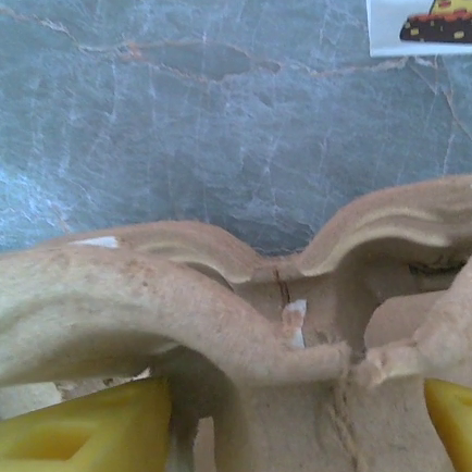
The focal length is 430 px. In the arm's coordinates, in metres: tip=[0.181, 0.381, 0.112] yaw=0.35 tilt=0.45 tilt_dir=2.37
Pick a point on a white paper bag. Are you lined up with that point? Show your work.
White paper bag: pixel (419, 19)
Where the gripper would land: (293, 398)
Gap right in the picture ~ 0.031 m
Gap up in the picture ~ 0.107 m
Picture right, in the arm's axes = (cos(yaw), sin(yaw)) = (cos(0.35), sin(0.35)) = (0.939, 0.343)
Picture up, in the arm's axes = (-sin(yaw), cos(yaw)) = (-0.343, 0.939)
Move = gap right * picture right + gap up * picture up = 0.031 * (0.939, 0.343) + 0.107 * (-0.343, 0.939) = (-0.008, 0.111) m
Goal = tip + move = (0.181, 0.381) + (-0.008, 0.111) = (0.173, 0.492) m
Length of the move = sqrt((-0.008)**2 + 0.111**2) = 0.111 m
Lined up (within 0.02 m)? 0.111 >= 0.02, so no
